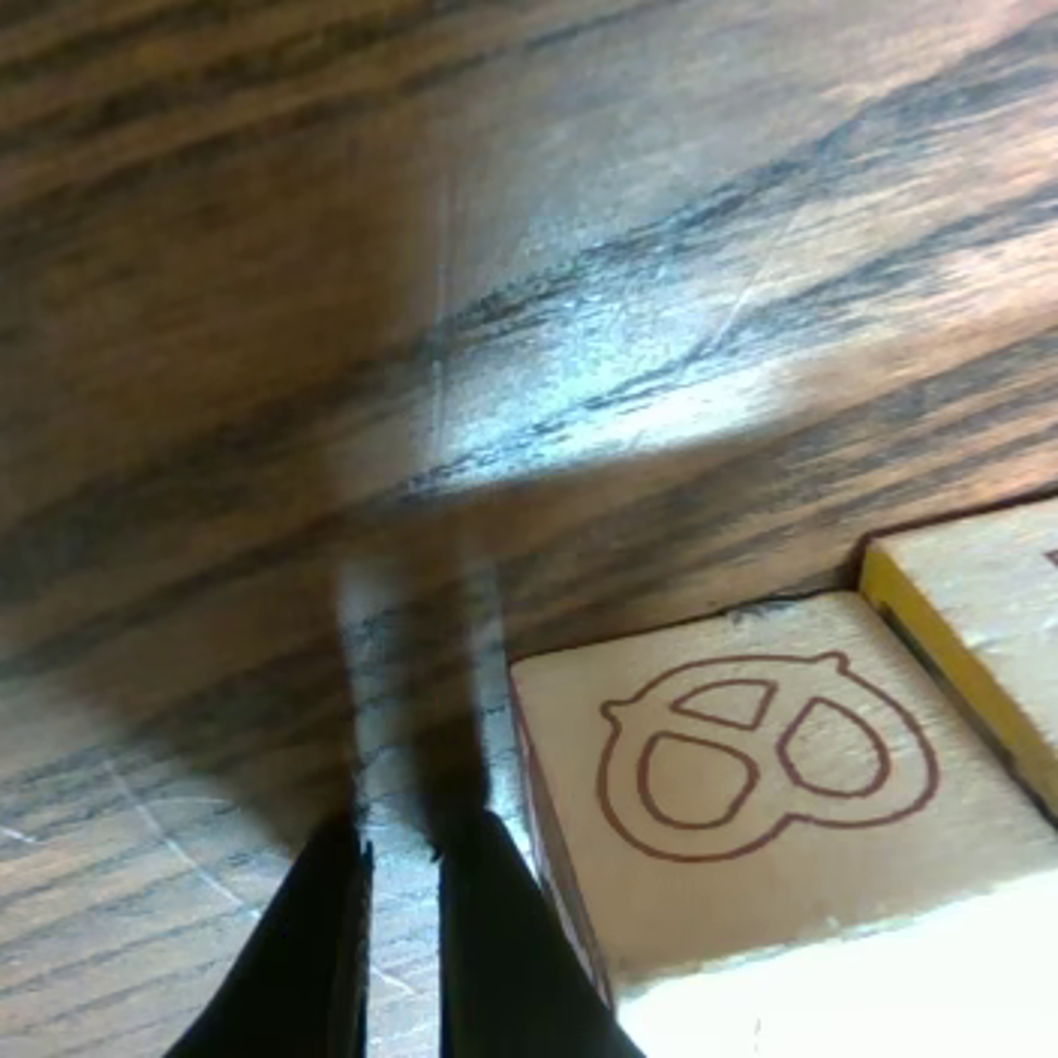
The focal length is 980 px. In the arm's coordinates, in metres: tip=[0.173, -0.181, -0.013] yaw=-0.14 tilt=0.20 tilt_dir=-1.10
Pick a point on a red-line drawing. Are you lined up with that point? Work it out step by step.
Red-line drawing: pixel (801, 683)
Going straight down, the gripper lands at: (376, 850)
Error right in the image ≈ 0.031 m
Error up in the image ≈ 0.029 m
Image right, in the arm's axes = (cos(yaw), sin(yaw)) = (cos(-0.14), sin(-0.14)) = (0.990, -0.140)
Image up, in the arm's axes = (-sin(yaw), cos(yaw)) = (0.140, 0.990)
Move = error right × image right + error up × image up = 0.031 × (0.990, -0.140) + 0.029 × (0.140, 0.990) = (0.035, 0.024) m
Goal = tip + move = (0.173, -0.181) + (0.035, 0.024) = (0.208, -0.157) m
Distance to move = √(0.035² + 0.024²) = 0.042 m
Lined up (within 0.02 m)? 0.042 ≥ 0.02, so no
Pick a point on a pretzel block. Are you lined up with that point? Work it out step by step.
Pretzel block: pixel (822, 894)
Going straight down, the gripper lands at: (376, 850)
Error right in the image ≈ 0.026 m
Error up in the image ≈ 0.027 m (measured in the arm's xy plane; from this camera angle, the point appears below the landing spot)
Image right, in the arm's axes = (cos(yaw), sin(yaw)) = (cos(-0.14), sin(-0.14)) = (0.990, -0.140)
Image up, in the arm's axes = (-sin(yaw), cos(yaw)) = (0.140, 0.990)
Move = error right × image right + error up × image up = 0.026 × (0.990, -0.140) + 0.027 × (0.140, 0.990) = (0.030, 0.023) m
Goal = tip + move = (0.173, -0.181) + (0.030, 0.023) = (0.203, -0.158) m
Distance to move = √(0.030² + 0.023²) = 0.038 m
Lined up (within 0.02 m)? 0.038 ≥ 0.02, so no
